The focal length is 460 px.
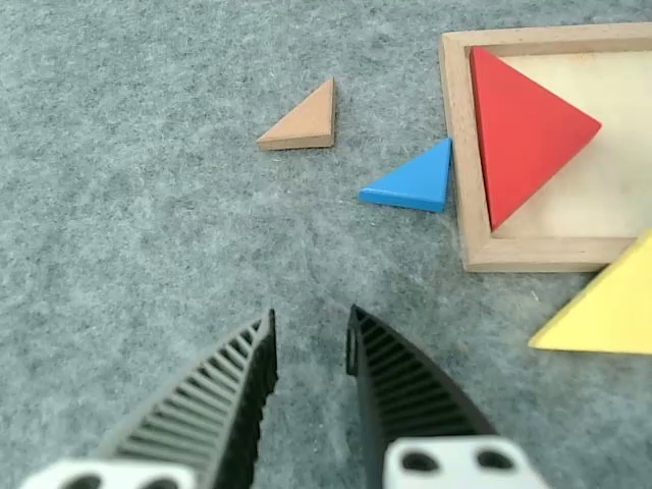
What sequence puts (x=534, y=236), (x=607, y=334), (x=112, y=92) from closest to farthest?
(x=607, y=334) → (x=534, y=236) → (x=112, y=92)

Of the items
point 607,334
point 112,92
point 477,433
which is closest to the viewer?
point 477,433

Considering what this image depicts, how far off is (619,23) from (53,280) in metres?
0.28

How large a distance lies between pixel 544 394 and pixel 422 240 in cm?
6.9

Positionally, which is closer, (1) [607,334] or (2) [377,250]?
(1) [607,334]

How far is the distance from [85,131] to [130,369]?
124 millimetres

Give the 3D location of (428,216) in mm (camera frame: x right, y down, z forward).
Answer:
(44, -12, 190)

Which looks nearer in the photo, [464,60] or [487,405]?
[487,405]

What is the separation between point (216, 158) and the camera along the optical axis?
0.21 metres

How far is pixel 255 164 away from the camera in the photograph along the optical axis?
0.21 meters

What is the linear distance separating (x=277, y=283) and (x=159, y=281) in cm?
4.9

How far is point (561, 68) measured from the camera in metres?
0.21

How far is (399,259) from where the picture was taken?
0.600 ft

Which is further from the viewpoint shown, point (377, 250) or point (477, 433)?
point (377, 250)

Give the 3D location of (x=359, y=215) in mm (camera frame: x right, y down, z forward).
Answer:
(15, -13, 193)

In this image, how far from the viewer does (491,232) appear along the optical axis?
0.18 metres

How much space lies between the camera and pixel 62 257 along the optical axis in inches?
7.73

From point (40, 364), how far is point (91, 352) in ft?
0.07

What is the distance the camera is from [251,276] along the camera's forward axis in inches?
7.29

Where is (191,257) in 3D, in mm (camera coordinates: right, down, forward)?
(-55, 5, 191)

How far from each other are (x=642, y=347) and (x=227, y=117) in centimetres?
19.3

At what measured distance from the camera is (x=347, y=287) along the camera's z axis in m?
0.18

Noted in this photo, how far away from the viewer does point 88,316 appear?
0.601ft
